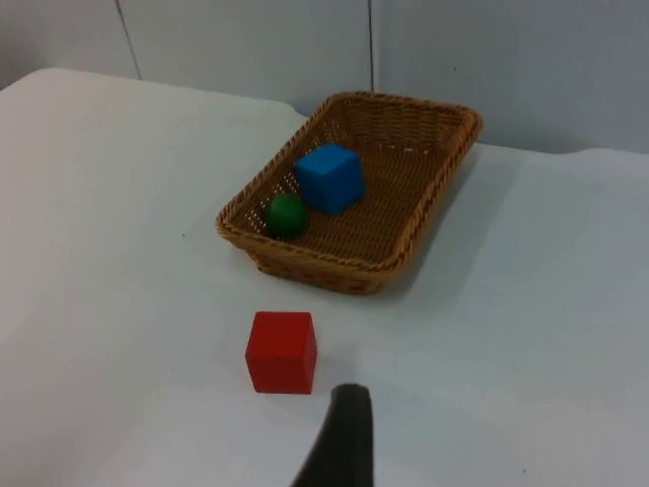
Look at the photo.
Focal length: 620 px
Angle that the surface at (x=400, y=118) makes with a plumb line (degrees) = 8°
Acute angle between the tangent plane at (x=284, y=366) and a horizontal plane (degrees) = 87°
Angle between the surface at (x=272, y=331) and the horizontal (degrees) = 3°
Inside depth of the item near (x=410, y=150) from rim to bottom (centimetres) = 5cm
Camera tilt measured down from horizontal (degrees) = 40°
